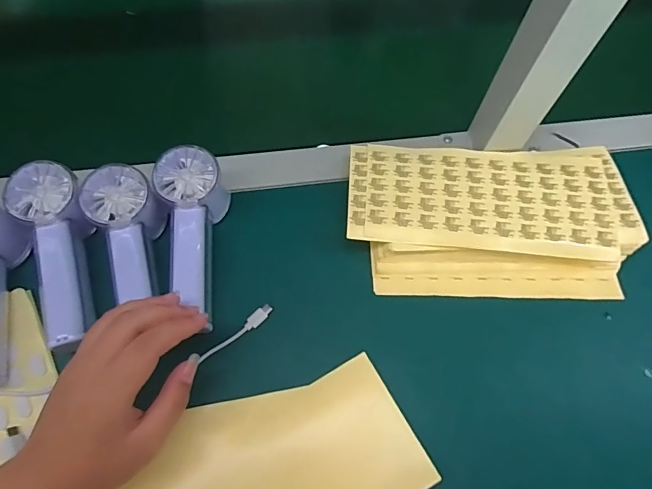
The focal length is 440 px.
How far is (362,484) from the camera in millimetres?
328

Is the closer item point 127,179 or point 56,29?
point 127,179

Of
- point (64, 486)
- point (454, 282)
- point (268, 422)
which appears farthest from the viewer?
point (454, 282)

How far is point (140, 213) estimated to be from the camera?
13.96 inches

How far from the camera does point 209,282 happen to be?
0.37m

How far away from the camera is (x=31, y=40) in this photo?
1.17 m

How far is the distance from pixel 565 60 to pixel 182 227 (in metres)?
0.32

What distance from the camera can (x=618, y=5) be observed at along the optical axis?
29.4 centimetres

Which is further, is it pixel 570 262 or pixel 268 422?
pixel 570 262

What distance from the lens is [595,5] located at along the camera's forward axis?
0.950ft

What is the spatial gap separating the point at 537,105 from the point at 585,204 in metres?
0.10

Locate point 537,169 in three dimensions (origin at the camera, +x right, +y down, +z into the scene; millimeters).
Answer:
(195, -70, 413)

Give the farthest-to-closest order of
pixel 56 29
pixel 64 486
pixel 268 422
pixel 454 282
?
pixel 56 29 > pixel 454 282 > pixel 268 422 > pixel 64 486

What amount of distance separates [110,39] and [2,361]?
1379 mm

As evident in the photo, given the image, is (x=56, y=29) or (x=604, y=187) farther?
(x=56, y=29)

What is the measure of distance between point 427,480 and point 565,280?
21.2cm

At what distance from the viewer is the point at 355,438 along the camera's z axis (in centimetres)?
34.0

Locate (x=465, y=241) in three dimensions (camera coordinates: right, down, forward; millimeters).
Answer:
(120, -2, 384)

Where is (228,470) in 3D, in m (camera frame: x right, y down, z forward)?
(-0.071, 0.164, 0.322)

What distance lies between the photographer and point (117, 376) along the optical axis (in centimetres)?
26.1

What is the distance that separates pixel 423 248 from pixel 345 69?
0.897 ft

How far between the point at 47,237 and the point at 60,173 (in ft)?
0.18

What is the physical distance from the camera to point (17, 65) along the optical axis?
1.17m
